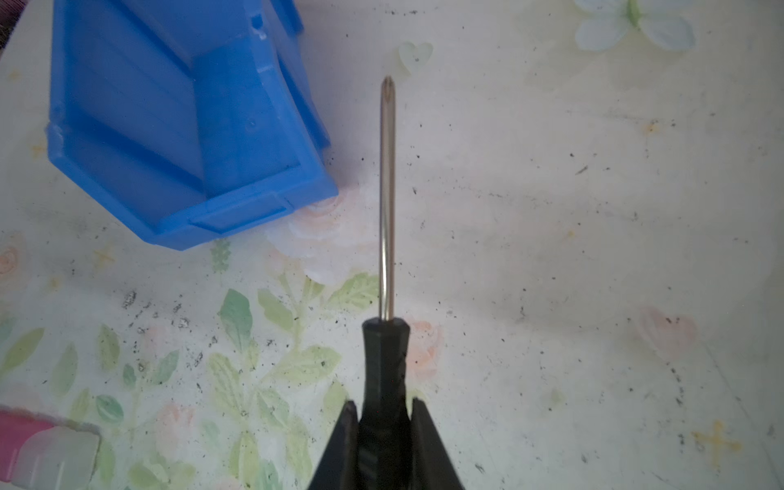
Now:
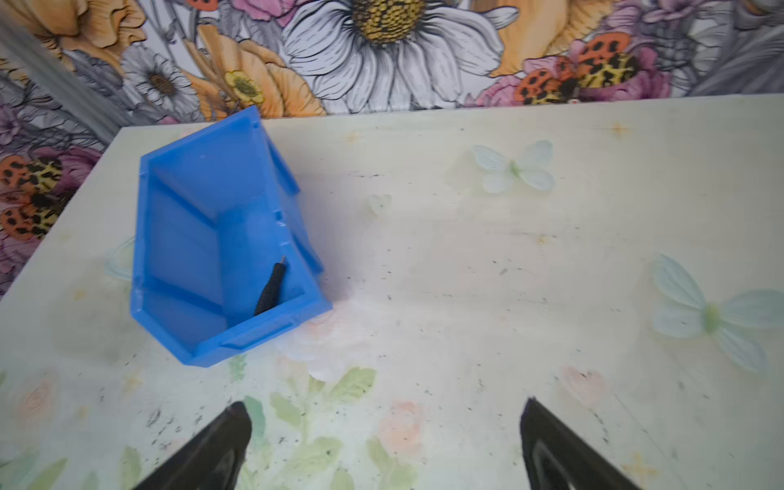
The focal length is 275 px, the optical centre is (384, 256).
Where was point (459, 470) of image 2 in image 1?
[479, 404]
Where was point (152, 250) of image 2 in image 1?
[78, 75]
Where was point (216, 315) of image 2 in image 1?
[191, 190]
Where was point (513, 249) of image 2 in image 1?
[603, 139]
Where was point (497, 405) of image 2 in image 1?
[539, 340]
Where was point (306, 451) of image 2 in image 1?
[297, 358]
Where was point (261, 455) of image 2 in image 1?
[246, 354]
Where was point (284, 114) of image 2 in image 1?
out of view
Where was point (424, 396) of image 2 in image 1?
[446, 317]
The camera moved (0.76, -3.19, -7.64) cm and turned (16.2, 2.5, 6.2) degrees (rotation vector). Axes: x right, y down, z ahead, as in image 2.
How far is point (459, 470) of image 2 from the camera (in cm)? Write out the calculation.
In image 1: (479, 404)
Lens distortion: small, but non-square pixels can throw off triangulation
Depth ≈ 24.8 cm
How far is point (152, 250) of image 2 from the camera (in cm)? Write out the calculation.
In image 1: (78, 75)
Lens distortion: small, but non-square pixels can throw off triangulation
Depth ≈ 27.7 cm
